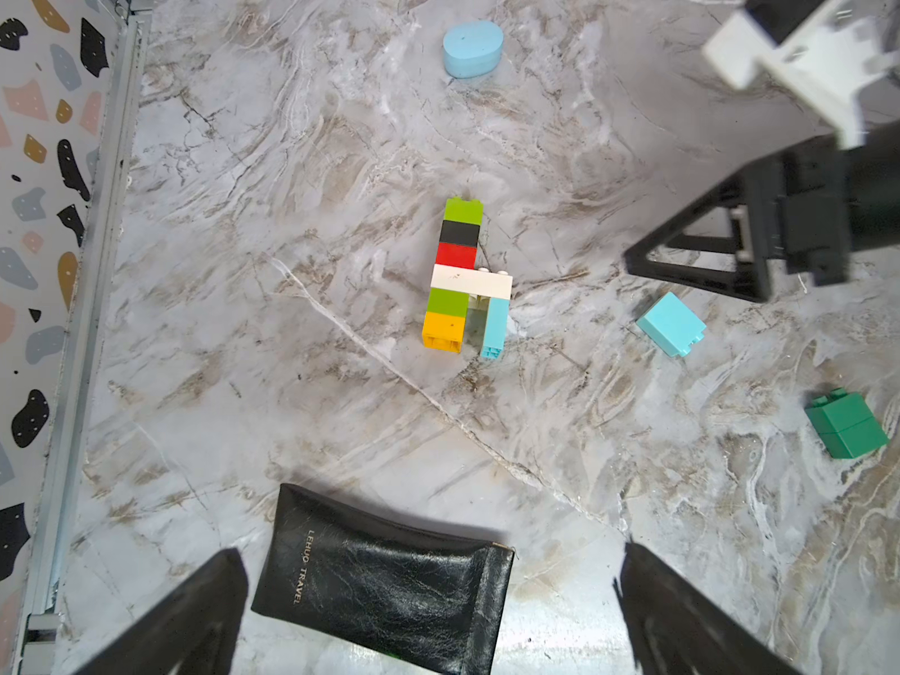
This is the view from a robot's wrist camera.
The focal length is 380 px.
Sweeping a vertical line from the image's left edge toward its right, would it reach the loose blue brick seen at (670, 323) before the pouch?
no

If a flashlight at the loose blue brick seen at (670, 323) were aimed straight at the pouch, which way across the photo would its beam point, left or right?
left

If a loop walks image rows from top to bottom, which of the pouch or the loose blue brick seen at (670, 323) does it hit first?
the loose blue brick

